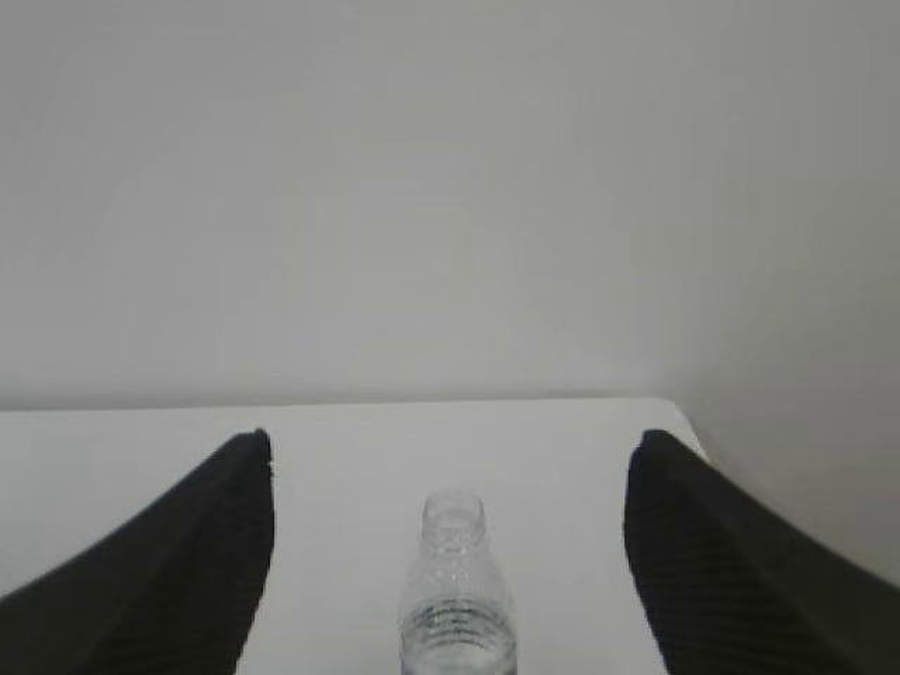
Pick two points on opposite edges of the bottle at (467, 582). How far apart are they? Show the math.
True span ≈ 4.8 cm
Edge pixels: (407, 582), (504, 582)
Span in the image = 504 - 407 = 97 px
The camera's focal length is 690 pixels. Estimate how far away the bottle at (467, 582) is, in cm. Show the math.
Depth = focal length · true span / span in the image = 690 · 4.8 / 97 = 34.1 cm
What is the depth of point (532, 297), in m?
0.667
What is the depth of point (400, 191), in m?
0.613
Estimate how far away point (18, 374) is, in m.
0.718
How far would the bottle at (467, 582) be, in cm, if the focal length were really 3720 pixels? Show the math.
Depth = focal length · true span / span in the image = 3720 · 4.8 / 97 = 184.1 cm
